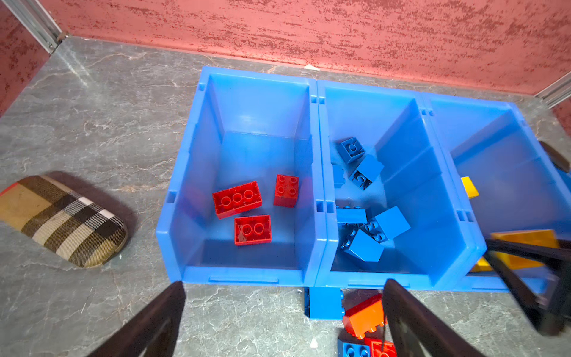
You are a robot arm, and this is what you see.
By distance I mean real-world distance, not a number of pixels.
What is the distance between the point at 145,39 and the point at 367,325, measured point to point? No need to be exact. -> Around 64 cm.
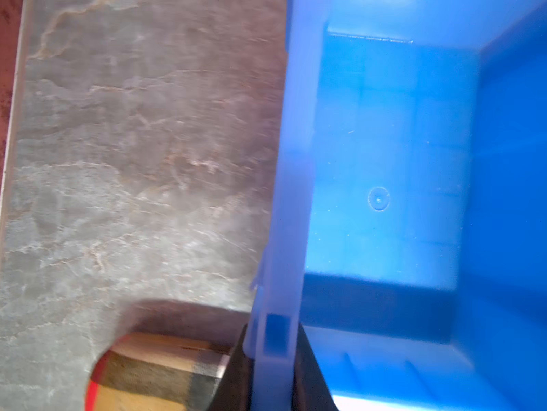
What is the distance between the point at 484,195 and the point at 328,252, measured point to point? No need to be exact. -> Around 11 cm.
